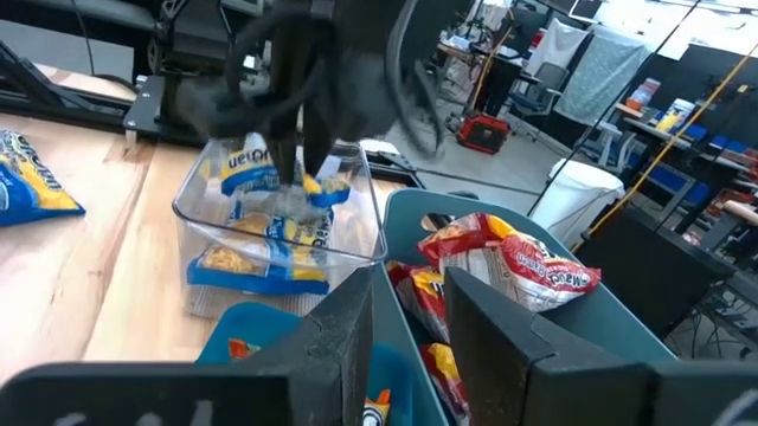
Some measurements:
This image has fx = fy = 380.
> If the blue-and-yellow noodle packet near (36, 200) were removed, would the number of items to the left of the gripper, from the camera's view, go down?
yes
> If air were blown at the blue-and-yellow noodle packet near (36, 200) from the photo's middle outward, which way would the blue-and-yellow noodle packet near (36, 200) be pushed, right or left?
left
